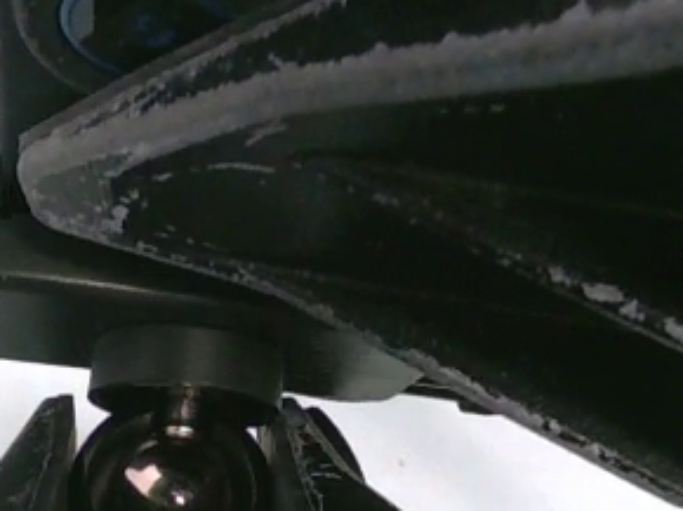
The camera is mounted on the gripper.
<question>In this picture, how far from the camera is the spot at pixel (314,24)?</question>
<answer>8.0 cm.</answer>
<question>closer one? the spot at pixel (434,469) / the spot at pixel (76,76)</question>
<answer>The spot at pixel (76,76).</answer>
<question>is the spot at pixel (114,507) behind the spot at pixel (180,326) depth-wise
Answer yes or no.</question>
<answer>No.</answer>
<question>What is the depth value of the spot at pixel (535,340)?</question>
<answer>10.1 cm.</answer>
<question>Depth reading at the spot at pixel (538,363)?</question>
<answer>10.0 cm.</answer>
